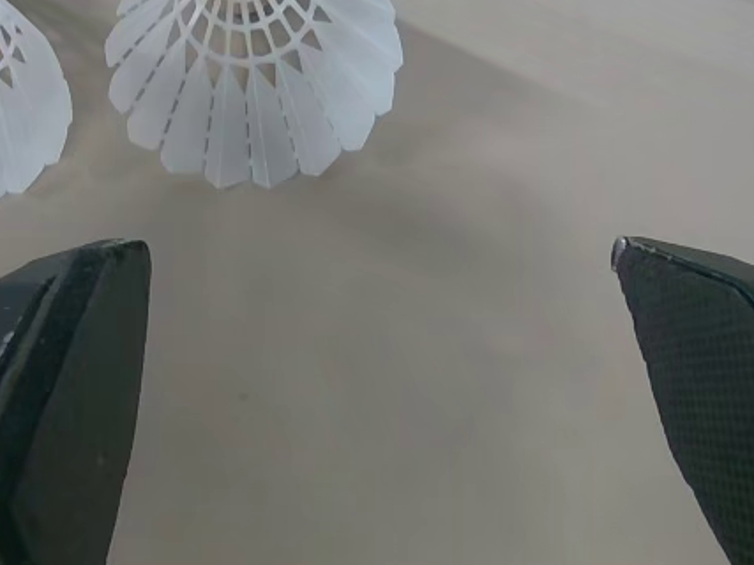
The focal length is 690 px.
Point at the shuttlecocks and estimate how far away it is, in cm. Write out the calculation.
Position in the image: (253, 55)
Endpoints: (116, 15), (391, 102)
Span in the image = sqrt((391 - 116)^2 + (102 - 15)^2) = 288 px
True span: about 7.0 cm
Depth = focal length * true span / span in the image = 690 * 7.0 / 288 = 16.8 cm
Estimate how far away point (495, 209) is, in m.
0.166
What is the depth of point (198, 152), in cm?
16.9
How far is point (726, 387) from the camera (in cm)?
7.5
